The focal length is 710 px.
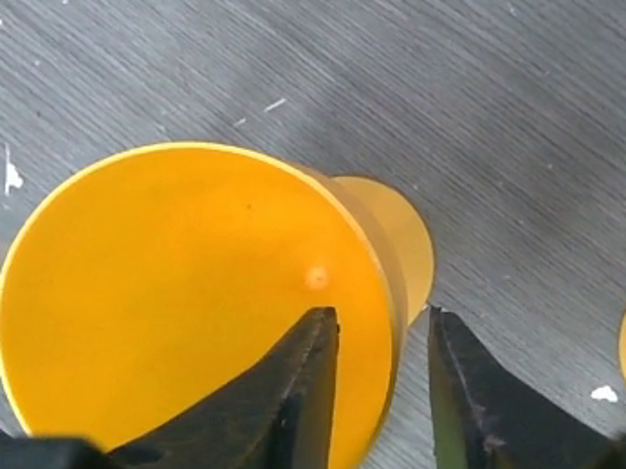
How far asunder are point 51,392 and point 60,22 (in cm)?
21.9

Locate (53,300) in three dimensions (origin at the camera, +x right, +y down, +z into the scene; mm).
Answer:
(-58, 15, 165)

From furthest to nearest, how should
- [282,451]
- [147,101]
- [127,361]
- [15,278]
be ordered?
[147,101] → [127,361] → [15,278] → [282,451]

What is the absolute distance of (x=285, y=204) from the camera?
193mm

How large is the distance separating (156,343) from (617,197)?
0.192 m

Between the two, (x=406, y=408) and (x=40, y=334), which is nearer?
(x=40, y=334)

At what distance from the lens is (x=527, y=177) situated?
0.285 meters

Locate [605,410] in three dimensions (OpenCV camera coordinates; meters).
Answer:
(0.122, 0.073, 0.282)

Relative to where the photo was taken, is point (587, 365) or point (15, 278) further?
point (587, 365)

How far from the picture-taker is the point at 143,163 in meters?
0.154

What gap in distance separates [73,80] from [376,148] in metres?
0.141

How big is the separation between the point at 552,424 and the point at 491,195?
216 millimetres

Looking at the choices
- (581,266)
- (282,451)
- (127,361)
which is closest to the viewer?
(282,451)

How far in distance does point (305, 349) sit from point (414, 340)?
19.1 centimetres

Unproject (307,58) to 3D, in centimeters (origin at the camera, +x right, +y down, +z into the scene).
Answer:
(-0.2, -7.5, 30.4)

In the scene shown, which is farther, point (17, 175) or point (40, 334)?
point (17, 175)

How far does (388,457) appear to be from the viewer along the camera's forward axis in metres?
0.306

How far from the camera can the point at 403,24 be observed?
0.964ft

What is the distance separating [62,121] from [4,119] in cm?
2.9

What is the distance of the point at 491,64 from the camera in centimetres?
28.6

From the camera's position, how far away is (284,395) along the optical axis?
0.315ft

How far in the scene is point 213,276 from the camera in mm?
198

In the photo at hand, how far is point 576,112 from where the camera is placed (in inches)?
10.99
